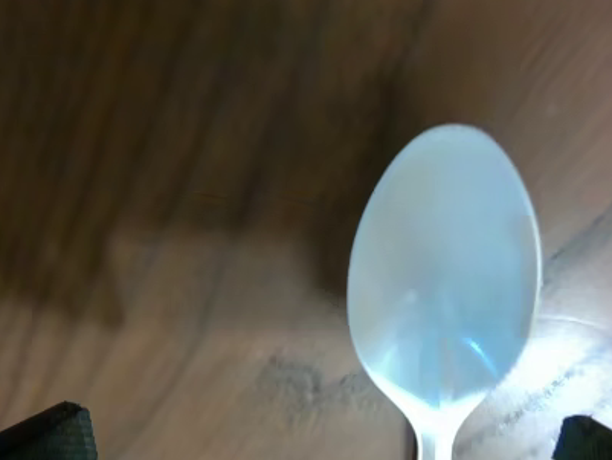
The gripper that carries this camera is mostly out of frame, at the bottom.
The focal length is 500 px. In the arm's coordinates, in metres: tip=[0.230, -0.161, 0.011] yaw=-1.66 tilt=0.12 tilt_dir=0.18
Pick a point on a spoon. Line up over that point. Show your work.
Spoon: pixel (444, 268)
Where the gripper would land: (323, 387)
Error right in the picture ≈ 0.023 m
Error up in the picture ≈ 0.033 m
Picture right, in the arm's axes = (cos(yaw), sin(yaw)) = (cos(-1.66), sin(-1.66)) = (-0.089, -0.996)
Picture up, in the arm's axes = (-sin(yaw), cos(yaw)) = (0.996, -0.089)
Move = error right × picture right + error up × picture up = 0.023 × (-0.089, -0.996) + 0.033 × (0.996, -0.089) = (0.031, -0.026) m
New position = tip + move = (0.230, -0.161) + (0.031, -0.026) = (0.261, -0.187) m
Distance to move = √(0.031² + (-0.026)²) = 0.040 m
Lined up before moving (within 0.02 m)? 0.040 ≥ 0.02, so no
